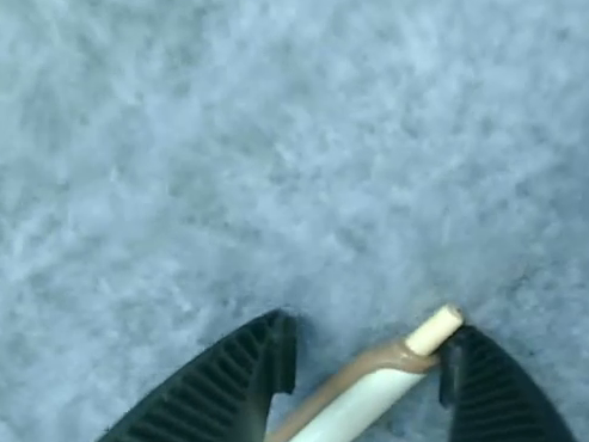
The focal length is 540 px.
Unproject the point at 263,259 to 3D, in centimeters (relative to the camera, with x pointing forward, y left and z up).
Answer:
(10.7, 0.6, -0.8)

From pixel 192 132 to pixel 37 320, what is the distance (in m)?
0.056

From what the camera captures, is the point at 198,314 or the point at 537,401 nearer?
the point at 537,401

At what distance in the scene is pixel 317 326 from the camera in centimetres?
11.2

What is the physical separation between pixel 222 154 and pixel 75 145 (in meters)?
0.028

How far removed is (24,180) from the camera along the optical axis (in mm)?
108

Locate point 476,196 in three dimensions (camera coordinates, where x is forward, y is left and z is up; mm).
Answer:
(97, -33, 5)

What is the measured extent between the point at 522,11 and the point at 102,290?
0.095 m

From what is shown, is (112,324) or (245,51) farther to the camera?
(112,324)

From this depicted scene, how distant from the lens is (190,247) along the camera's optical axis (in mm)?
109

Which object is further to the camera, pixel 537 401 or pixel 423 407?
pixel 423 407

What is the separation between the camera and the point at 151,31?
9.4 cm

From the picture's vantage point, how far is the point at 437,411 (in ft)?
0.390

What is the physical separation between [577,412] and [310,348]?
0.060m

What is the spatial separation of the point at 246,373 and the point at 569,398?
0.069 m

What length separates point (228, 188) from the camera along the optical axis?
10.3 cm

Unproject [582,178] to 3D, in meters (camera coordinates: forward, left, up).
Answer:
(0.094, -0.052, 0.008)

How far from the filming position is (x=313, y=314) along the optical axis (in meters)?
0.111

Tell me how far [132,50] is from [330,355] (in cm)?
7.1

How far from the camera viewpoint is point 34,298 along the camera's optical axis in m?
0.118

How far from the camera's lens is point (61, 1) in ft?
0.311
